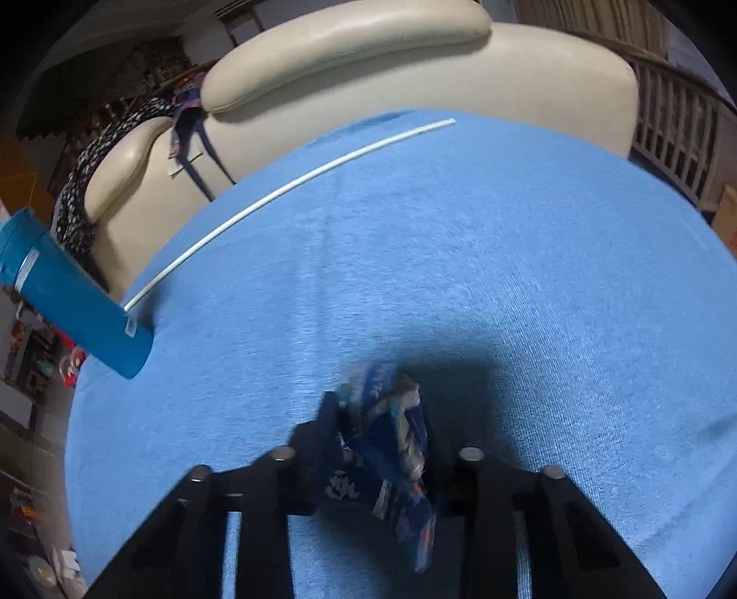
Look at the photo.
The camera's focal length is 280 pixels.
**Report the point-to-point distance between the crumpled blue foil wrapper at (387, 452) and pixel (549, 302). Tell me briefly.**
Somewhere around 129 mm.

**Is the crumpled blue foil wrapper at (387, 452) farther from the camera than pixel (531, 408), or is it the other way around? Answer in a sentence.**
Pixel (531, 408) sits farther back.

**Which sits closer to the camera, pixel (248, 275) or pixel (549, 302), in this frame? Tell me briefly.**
Pixel (549, 302).

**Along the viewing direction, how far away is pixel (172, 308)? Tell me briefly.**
Around 258 mm.

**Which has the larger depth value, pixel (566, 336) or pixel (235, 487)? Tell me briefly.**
Pixel (566, 336), by depth.

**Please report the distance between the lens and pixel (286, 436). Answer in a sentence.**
It's 146 mm away.

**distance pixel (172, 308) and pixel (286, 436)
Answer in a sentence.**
The distance is about 221 mm.

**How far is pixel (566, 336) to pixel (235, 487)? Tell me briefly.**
Roughly 169 mm.

